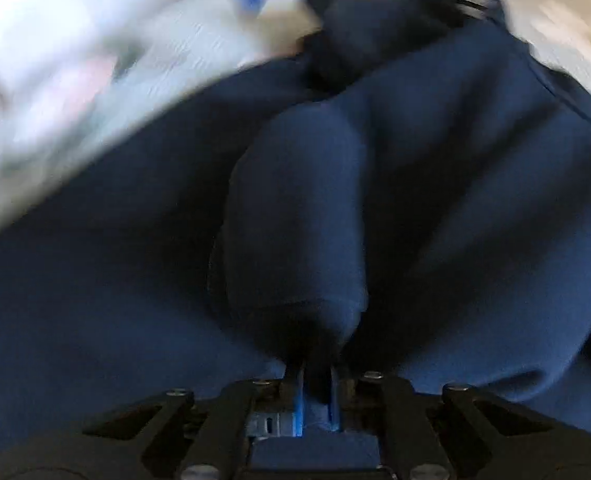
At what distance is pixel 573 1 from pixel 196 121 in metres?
0.601

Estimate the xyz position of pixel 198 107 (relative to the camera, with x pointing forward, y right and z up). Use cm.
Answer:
(27.1, -7.3, 9.8)

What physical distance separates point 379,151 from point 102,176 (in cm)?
19.0

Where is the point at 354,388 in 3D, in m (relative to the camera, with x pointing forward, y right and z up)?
(0.098, 0.016, -0.040)

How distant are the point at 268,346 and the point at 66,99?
0.348 m

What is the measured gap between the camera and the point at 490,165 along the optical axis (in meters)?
0.204

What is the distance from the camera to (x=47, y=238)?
0.753ft

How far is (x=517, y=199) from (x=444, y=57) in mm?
144

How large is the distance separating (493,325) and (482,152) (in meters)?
0.122

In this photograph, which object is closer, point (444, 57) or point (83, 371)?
point (83, 371)

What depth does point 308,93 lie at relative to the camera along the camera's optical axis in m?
0.275

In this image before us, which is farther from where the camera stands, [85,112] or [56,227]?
[85,112]

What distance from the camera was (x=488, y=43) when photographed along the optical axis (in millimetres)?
266

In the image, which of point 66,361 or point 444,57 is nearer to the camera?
point 66,361

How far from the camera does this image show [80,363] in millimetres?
187

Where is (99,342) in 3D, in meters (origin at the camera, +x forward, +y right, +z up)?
(0.192, -0.110, -0.055)

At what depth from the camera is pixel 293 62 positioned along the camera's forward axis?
0.957 ft

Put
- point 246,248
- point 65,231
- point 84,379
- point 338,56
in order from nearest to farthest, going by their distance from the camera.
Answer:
point 246,248, point 84,379, point 65,231, point 338,56

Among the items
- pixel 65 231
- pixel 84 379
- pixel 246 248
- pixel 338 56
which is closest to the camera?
pixel 246 248

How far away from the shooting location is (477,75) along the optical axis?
25.5 centimetres

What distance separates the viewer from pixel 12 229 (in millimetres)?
236

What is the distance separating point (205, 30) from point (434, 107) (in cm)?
25.0

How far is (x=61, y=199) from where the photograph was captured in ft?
0.799
